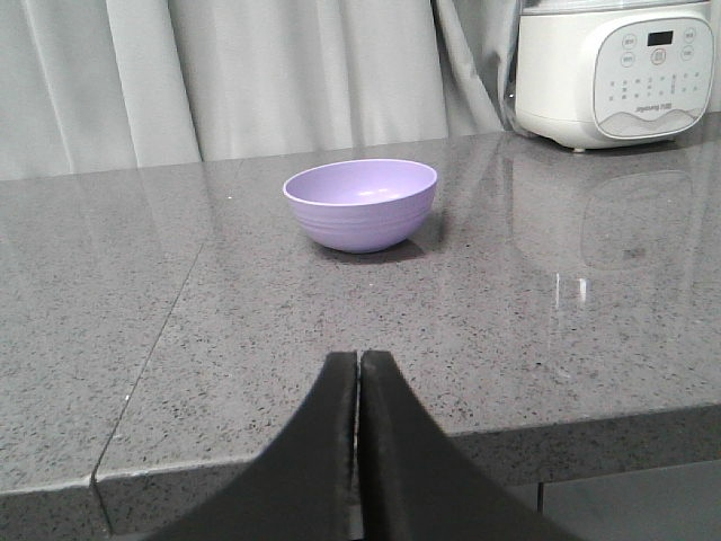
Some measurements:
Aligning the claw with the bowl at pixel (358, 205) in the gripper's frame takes 3mm right and 47mm down.
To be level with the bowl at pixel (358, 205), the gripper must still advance 304mm.
